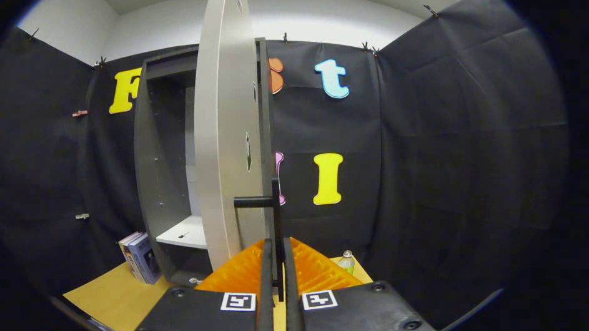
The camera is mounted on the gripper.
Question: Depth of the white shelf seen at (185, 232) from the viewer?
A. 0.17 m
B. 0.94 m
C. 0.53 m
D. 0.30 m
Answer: C

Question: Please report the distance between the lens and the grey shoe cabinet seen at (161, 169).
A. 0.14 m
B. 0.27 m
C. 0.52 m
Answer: C

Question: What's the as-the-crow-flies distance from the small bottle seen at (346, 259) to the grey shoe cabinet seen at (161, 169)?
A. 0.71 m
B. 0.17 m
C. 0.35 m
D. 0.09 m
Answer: A

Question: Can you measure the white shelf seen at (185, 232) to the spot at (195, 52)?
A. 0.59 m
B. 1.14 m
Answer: A

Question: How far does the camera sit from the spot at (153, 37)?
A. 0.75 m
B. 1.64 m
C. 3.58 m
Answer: A

